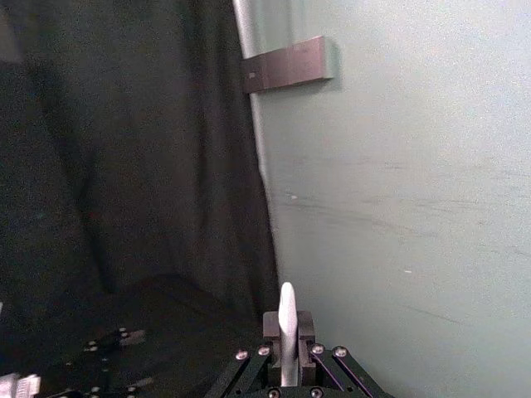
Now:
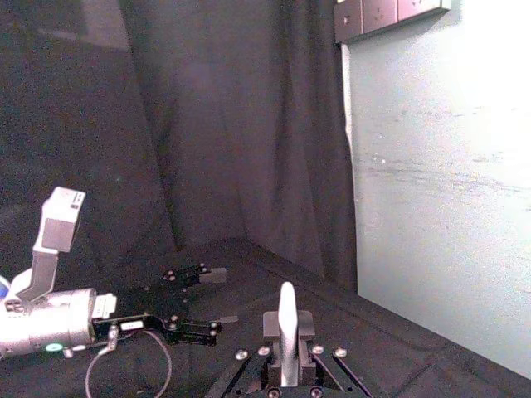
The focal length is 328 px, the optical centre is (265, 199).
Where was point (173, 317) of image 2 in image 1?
[94, 389]
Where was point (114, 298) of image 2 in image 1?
[37, 378]
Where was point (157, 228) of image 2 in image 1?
[83, 275]
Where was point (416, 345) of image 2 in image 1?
hidden
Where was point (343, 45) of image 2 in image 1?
[252, 94]
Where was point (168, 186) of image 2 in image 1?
[92, 233]
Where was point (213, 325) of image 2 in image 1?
[131, 389]
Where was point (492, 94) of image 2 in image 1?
[369, 149]
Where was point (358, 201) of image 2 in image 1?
[275, 231]
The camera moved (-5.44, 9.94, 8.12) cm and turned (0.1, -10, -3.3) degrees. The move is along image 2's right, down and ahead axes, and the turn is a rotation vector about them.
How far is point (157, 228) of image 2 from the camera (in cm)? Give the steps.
In image 1: (83, 275)
Lens distortion: small
With the camera's turn undone = (83, 275) rotated by (-0.1, 10, 3.3) degrees = (148, 262)
Parallax in y = 262 - 228 = 34 px
Pixels from centre = 262 - 199 = 63 px
Depth = (focal length * move down - pixels from centre * move ahead) / parallax = (328 * 9.94 - 63 * 8.12) / 34 = (3260.32 - 511.56) / 34 = 2748.76 / 34 = 80.8 cm
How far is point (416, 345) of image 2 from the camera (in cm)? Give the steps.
In image 1: hidden, so can't triangulate
Estimated depth: about 42.3 cm
